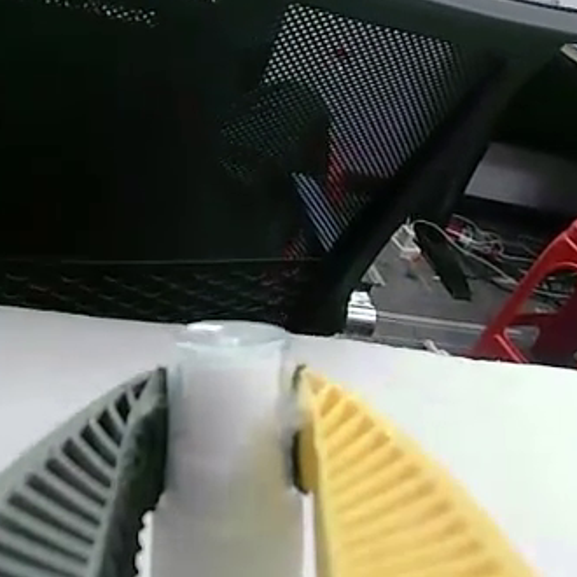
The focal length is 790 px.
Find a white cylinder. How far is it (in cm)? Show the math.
Location: (228, 527)
Edge pixels: (167, 483), (295, 490)
Span in the image = sqrt((295 - 167)^2 + (490 - 483)^2) = 128 px
Real span ≈ 2.0 cm
Depth = focal length * real span / span in the image = 790 * 2.0 / 128 = 12.3 cm
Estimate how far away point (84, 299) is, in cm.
60.0
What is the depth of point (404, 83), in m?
0.497
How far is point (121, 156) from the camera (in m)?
0.521
